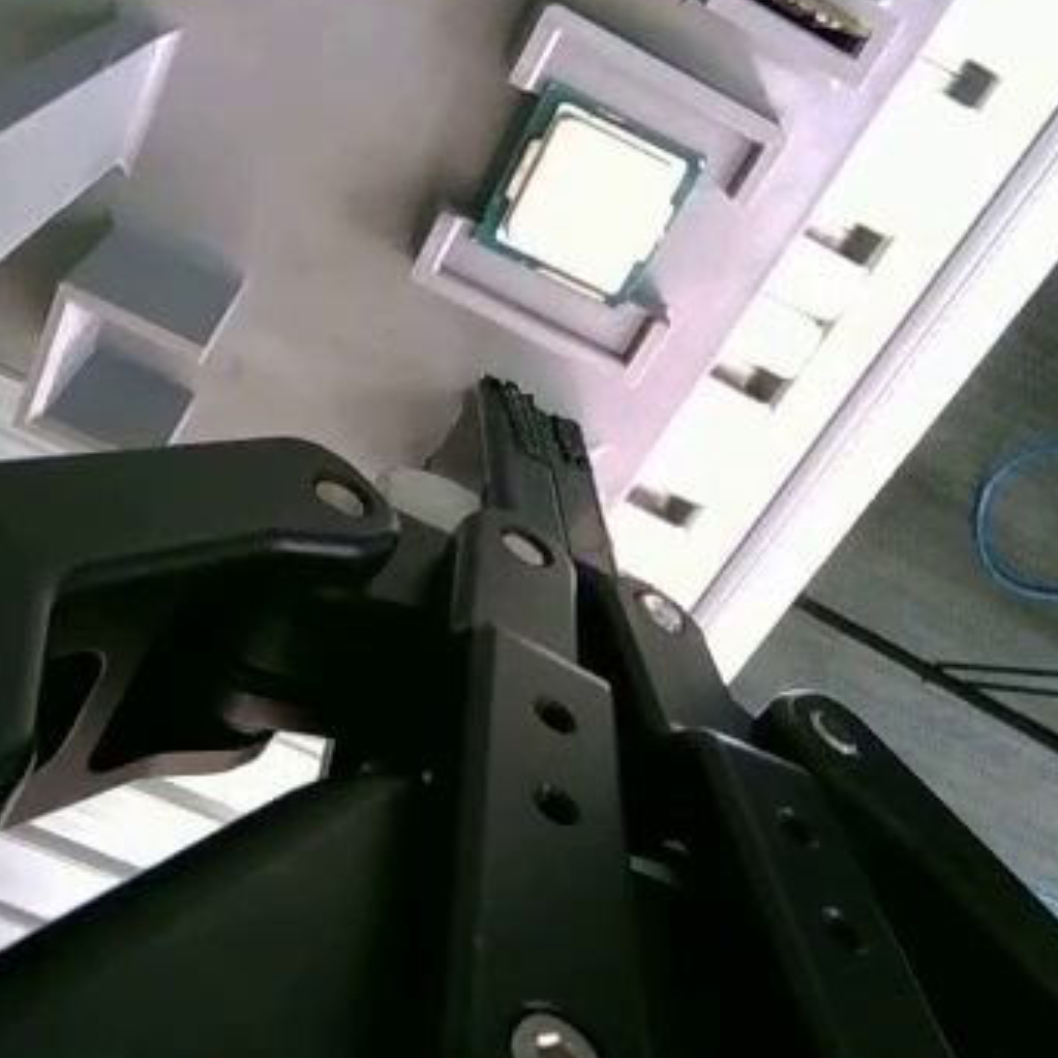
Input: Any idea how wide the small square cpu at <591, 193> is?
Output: about 3.7 centimeters
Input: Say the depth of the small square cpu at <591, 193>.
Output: about 26.0 centimeters
